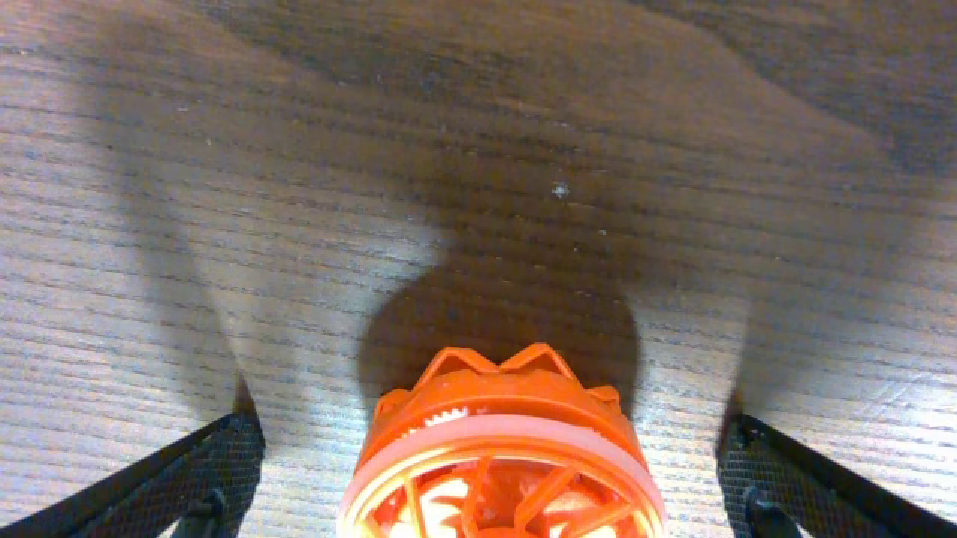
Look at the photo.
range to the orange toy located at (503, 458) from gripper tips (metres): 0.03
